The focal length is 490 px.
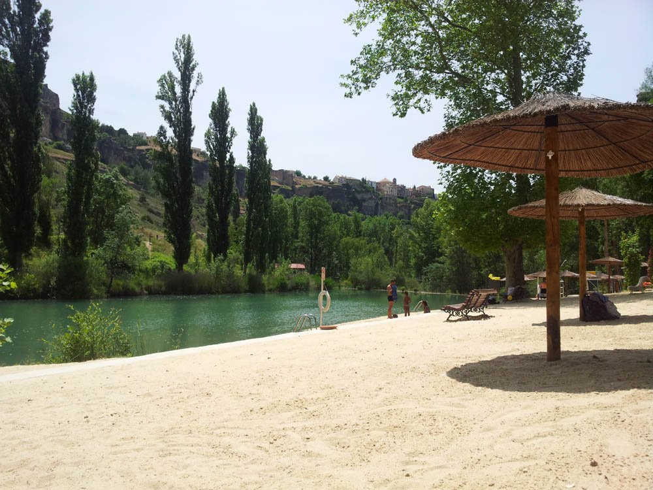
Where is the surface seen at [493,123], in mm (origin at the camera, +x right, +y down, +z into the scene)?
(1852, -1339, 5469)

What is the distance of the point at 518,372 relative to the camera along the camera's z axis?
523 cm

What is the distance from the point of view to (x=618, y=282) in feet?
83.3

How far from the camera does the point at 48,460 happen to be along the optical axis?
12.2 ft

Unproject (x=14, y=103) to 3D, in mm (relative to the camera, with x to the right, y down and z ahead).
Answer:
(-18261, -8262, 28906)

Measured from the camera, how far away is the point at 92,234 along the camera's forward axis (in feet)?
134

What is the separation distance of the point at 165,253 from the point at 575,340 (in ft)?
180

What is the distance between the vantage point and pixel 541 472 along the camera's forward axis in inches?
113

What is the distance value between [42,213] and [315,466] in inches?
1421

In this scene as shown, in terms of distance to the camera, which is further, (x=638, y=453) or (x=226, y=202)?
(x=226, y=202)

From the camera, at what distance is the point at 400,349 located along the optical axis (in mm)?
7359

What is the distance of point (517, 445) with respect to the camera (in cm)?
326

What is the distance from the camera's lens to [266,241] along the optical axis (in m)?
45.2

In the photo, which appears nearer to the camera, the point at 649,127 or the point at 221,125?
the point at 649,127

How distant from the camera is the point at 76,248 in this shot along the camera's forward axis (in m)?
32.4

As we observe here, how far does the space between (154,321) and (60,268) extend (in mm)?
14277

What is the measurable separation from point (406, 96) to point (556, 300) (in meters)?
15.8

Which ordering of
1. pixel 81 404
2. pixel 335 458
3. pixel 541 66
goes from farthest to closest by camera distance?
pixel 541 66
pixel 81 404
pixel 335 458

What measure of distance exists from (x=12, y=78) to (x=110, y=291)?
46.8ft

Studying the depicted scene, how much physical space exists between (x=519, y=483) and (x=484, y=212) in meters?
17.1

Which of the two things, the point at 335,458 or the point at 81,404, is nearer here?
the point at 335,458

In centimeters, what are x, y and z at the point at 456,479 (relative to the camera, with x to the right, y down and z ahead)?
(77, 139, 294)

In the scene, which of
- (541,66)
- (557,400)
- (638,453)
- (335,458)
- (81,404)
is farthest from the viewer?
(541,66)
